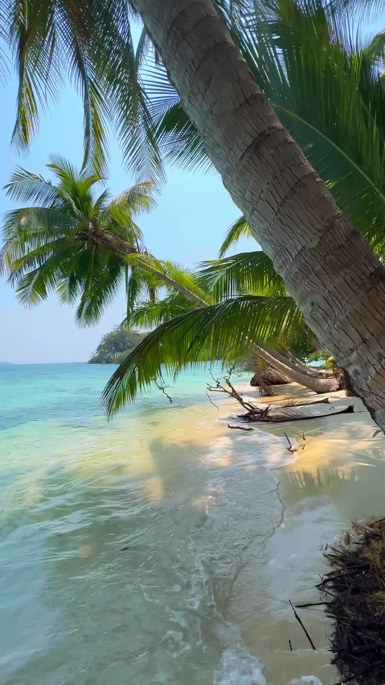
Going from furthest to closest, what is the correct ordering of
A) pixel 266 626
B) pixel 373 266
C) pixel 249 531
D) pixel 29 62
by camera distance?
pixel 29 62
pixel 249 531
pixel 266 626
pixel 373 266

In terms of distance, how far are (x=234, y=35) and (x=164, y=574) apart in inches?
146

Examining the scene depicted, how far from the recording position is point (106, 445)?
26.2ft

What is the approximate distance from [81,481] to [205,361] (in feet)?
8.62

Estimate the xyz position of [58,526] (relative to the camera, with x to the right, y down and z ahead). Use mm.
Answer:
(-1398, 1918, 3976)

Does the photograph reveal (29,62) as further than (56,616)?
Yes

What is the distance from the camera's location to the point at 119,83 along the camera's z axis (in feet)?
11.7

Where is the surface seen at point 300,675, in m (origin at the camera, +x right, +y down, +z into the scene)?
(0.51, 1.58, 1.77)

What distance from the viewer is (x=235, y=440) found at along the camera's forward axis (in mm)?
7385

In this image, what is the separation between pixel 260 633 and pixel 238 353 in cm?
336

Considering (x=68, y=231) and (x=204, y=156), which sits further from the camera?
(x=68, y=231)

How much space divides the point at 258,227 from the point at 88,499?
4275 millimetres

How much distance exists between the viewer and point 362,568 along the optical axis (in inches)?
82.2

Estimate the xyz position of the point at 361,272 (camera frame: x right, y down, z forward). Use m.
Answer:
(0.58, -0.24, 1.28)

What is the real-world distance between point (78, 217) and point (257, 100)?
11038 mm

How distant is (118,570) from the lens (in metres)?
3.01

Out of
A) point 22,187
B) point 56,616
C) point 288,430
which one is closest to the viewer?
point 56,616

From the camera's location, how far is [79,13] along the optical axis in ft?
12.6

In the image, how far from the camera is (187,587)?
269cm

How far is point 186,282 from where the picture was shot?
900cm

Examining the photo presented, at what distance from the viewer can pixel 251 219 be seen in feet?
5.01

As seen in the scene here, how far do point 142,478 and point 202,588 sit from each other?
2908mm

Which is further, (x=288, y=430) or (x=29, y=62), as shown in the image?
(x=288, y=430)
